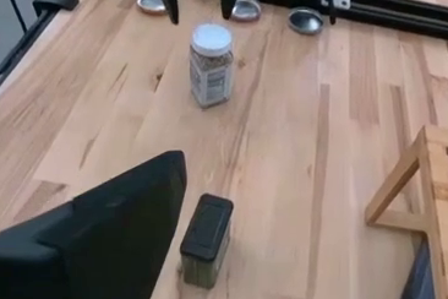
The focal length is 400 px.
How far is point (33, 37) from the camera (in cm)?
55.5
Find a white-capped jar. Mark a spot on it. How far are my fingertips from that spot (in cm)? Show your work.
Where the fingertips would meet: pixel (323, 171), depth ≈ 10.9 cm
White-capped jar: pixel (212, 38), depth ≈ 45.5 cm
Forward = object depth - fingertip depth = 45.5 - 10.9 = 34.6 cm
Right of the fingertips ≈ -9.3 cm
Down from the fingertips ≈ -9.2 cm
Distance = sqrt(forward^2 + right^2 + down^2) = sqrt(34.6^2 + (-9.3)^2 + (-9.2)^2) = 37.0 cm
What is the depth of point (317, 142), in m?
0.518
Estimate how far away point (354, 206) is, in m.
0.467
